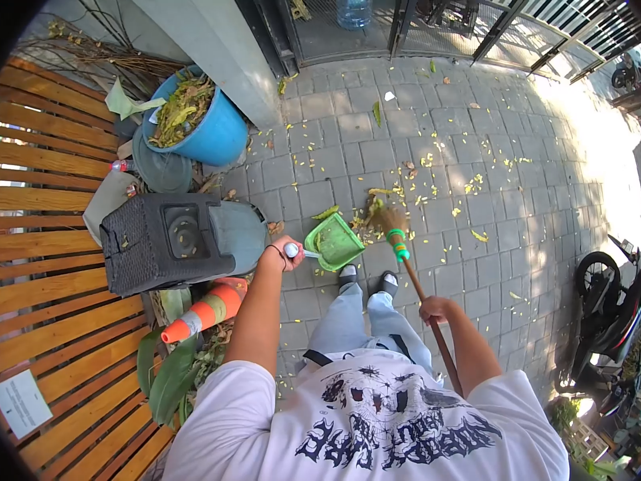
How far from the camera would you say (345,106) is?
1.419 m

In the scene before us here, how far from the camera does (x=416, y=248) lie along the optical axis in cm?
140.5

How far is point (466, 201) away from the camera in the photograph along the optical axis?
53.72 inches

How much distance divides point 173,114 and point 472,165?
5.685 ft

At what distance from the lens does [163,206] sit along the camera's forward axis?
0.688m

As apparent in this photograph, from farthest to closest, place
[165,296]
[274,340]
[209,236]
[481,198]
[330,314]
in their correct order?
1. [481,198]
2. [165,296]
3. [209,236]
4. [330,314]
5. [274,340]

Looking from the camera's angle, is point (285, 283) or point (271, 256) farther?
point (285, 283)

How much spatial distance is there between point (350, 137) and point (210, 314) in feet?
4.308

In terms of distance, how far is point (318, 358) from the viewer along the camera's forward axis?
51.0 cm

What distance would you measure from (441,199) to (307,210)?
830 mm

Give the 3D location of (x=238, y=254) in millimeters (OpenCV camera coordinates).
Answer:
(-385, 62, 1109)

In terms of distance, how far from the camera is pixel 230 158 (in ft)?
4.648

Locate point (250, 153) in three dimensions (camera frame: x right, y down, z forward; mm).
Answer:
(-467, -569, 1502)

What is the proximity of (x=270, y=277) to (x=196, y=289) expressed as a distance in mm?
1334

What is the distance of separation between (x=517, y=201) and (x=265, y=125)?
5.900 ft

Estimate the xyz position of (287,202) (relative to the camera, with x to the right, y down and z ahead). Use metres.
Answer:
(-0.200, -0.231, 1.480)

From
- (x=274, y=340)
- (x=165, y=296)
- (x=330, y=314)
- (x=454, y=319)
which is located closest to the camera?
(x=274, y=340)

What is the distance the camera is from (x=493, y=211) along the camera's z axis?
1.341 metres

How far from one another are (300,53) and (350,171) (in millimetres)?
860

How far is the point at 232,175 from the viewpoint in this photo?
151.8cm

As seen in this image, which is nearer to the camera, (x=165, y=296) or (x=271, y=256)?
(x=271, y=256)

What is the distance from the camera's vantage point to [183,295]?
3.787 feet

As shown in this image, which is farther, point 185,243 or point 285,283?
point 285,283
